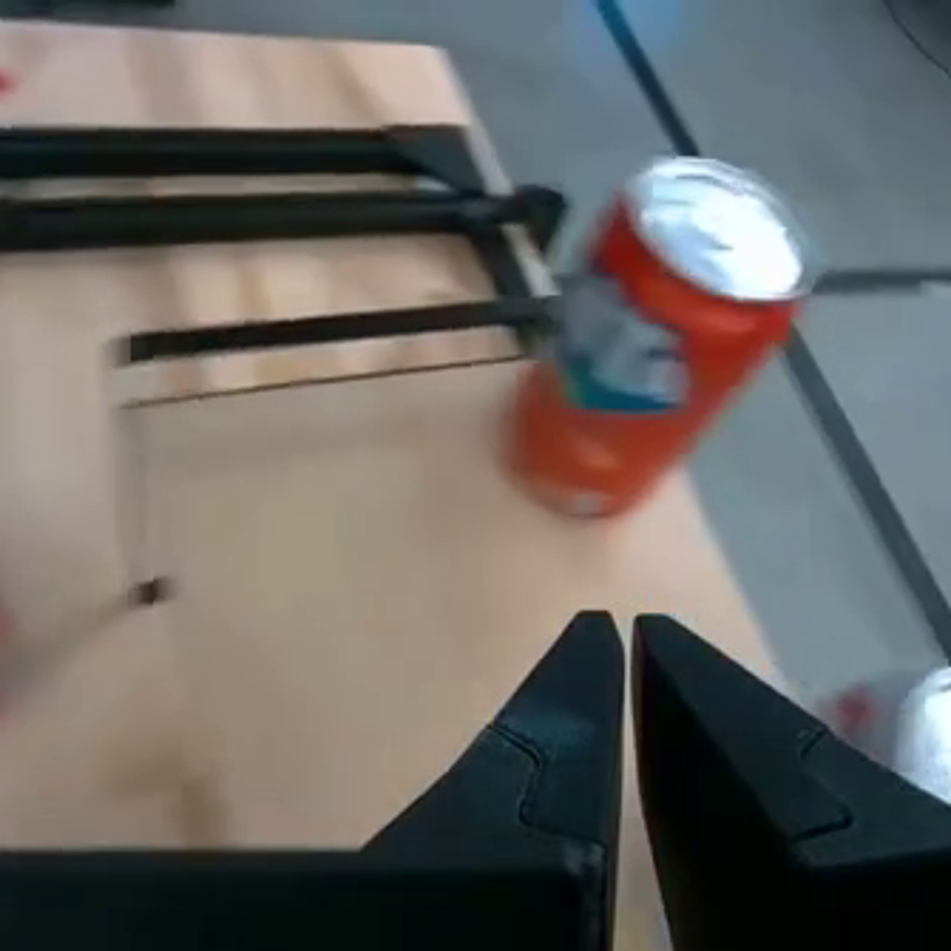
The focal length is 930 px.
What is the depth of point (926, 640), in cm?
167.2
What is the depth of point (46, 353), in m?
0.464
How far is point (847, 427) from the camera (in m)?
1.887
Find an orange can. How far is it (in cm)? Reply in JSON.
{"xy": [685, 293], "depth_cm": 24.9}
